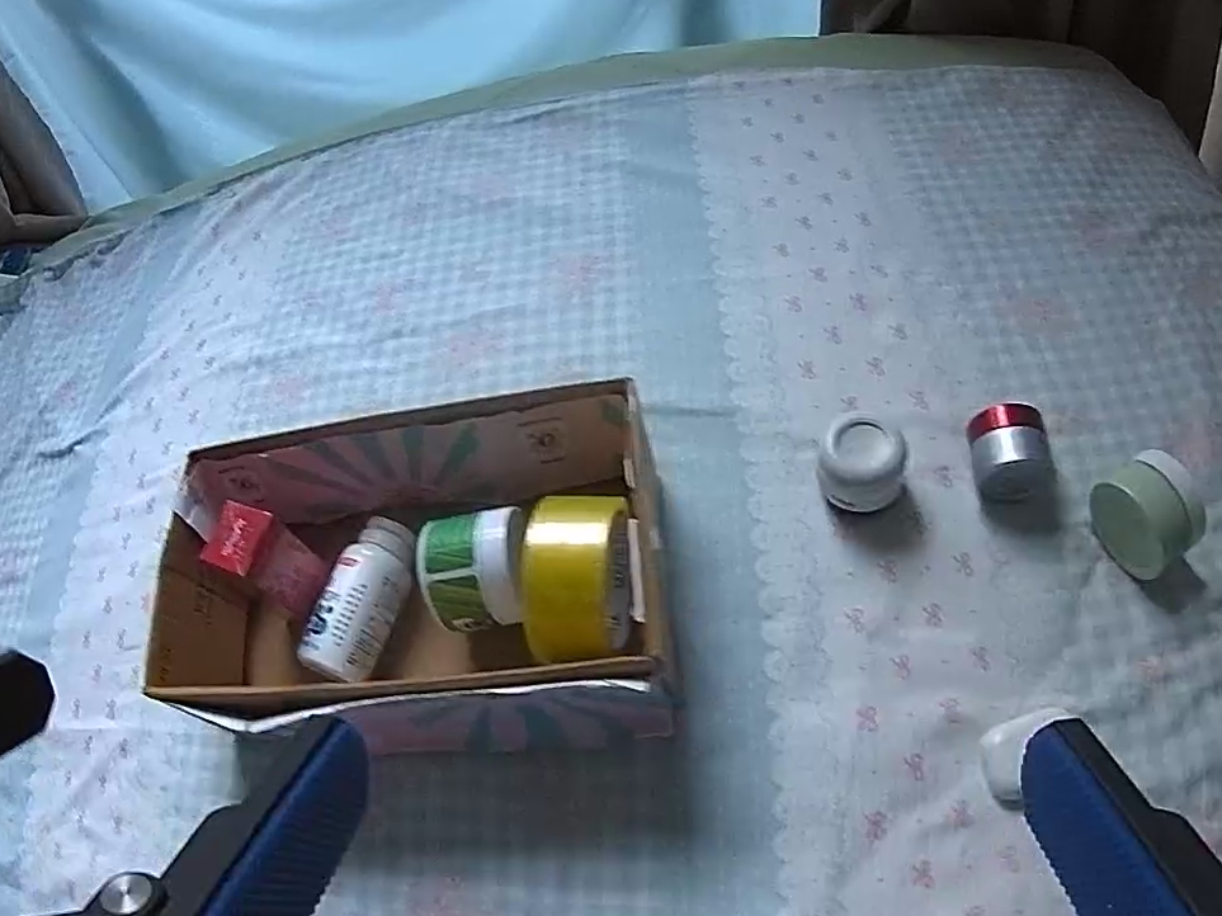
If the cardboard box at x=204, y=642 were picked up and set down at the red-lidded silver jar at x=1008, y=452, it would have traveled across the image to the right.
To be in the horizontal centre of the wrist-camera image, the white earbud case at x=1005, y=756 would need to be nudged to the left.
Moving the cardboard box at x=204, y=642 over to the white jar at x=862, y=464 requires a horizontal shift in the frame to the right.
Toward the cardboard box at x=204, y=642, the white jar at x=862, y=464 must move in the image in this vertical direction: down.
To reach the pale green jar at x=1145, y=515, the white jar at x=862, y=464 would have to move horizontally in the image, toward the right.
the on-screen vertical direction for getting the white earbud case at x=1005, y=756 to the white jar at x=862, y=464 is up
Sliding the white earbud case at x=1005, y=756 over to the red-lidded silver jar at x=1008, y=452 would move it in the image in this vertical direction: up.
